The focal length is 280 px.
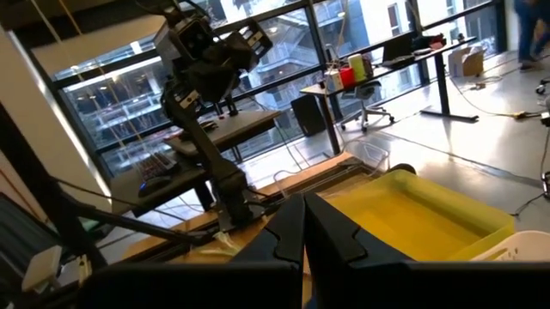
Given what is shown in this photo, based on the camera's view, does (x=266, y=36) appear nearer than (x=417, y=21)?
Yes

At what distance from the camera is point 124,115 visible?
337.1 centimetres

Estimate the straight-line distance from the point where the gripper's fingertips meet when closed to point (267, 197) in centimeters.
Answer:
69.8

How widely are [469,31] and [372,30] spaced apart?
171.8 cm

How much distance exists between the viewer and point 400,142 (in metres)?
2.985

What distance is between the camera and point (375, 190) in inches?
24.27

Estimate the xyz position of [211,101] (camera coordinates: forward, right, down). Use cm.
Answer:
(40.7, -10.1, -7.7)

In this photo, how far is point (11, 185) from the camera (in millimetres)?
2826

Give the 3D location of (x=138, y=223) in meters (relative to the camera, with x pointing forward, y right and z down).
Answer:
(0.663, -0.341, 0.166)

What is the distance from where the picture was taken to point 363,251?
2.39 inches

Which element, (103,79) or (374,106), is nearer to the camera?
(103,79)

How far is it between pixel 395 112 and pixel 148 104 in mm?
3217

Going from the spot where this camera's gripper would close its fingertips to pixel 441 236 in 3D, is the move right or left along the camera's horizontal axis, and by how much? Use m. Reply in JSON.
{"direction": "right", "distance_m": 0.273}

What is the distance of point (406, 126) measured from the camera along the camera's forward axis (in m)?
3.280

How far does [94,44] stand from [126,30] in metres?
0.377

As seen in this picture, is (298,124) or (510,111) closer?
(510,111)

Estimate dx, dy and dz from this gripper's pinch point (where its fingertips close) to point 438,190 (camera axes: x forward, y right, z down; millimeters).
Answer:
(420, 292, 52)

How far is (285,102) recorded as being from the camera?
387.6cm

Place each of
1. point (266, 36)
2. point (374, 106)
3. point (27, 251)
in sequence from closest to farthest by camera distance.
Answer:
point (266, 36) → point (27, 251) → point (374, 106)

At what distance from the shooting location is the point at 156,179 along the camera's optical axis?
1.062 metres

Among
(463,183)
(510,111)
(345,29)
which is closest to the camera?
(463,183)

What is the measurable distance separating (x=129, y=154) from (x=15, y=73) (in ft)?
4.333

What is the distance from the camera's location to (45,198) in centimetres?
58.4

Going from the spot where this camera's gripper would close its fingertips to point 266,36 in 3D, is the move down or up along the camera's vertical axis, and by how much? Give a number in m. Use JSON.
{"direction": "up", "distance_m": 0.205}

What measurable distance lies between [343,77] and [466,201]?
204.4 cm

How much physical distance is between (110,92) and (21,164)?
3.190 meters

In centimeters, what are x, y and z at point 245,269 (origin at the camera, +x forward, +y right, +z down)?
(3.4, -0.4, 1.4)
